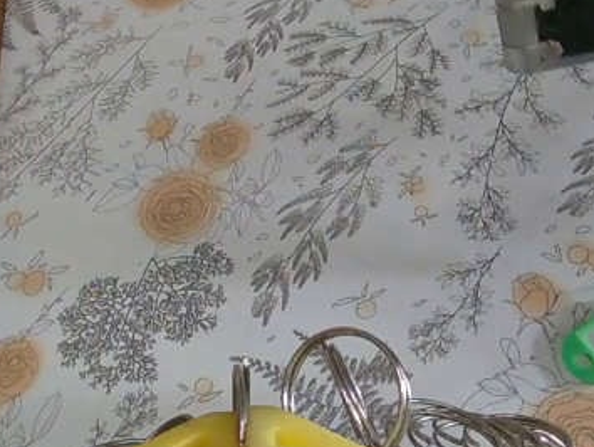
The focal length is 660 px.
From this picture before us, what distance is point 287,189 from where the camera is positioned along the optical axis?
0.310m

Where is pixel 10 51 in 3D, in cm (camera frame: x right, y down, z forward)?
(-18.2, -10.9, 39.6)

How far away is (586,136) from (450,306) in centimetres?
10.4

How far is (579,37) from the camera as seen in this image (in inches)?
6.80

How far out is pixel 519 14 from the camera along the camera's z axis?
0.172 meters

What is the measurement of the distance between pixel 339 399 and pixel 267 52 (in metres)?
0.195

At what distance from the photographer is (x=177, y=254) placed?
300 millimetres

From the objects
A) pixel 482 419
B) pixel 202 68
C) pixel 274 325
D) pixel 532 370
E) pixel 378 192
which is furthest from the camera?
pixel 202 68

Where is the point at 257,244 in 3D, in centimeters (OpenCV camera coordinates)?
(-1.8, 0.9, 29.7)

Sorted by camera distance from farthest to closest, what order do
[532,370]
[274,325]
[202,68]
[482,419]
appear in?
[202,68]
[274,325]
[532,370]
[482,419]

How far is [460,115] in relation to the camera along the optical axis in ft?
1.045

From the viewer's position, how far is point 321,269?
285mm

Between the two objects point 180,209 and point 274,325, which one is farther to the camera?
point 180,209

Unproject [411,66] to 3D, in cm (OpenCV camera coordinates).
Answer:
(5.8, -8.0, 33.9)

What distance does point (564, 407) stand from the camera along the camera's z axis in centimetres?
24.3

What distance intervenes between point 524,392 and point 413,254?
0.069m

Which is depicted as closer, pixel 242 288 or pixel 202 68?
pixel 242 288

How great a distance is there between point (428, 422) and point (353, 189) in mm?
109

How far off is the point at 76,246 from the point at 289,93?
0.439 feet

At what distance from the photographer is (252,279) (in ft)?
0.943

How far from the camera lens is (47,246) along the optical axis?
0.312 meters

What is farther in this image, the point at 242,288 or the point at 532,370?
the point at 242,288

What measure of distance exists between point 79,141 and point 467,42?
0.692 feet
